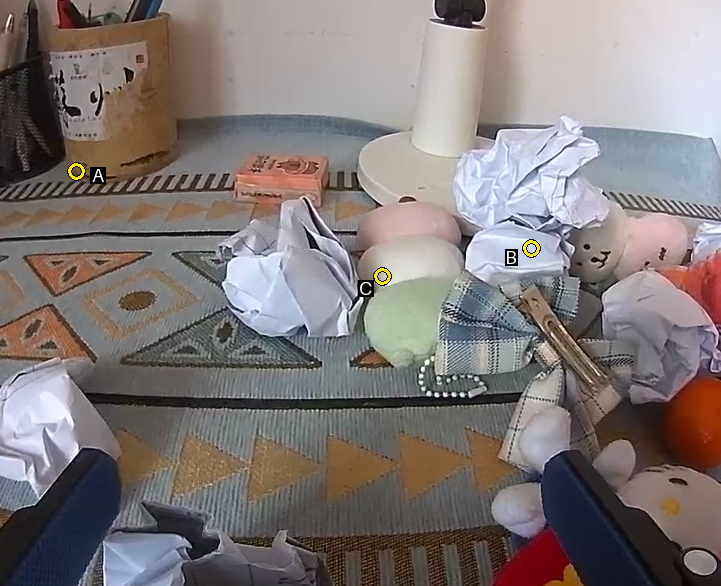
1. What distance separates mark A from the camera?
13.4 inches.
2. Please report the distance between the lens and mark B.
Somewhere near 8.6 inches.
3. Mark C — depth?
The depth is 8.9 inches.
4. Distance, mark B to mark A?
Best guess: 12.9 inches.
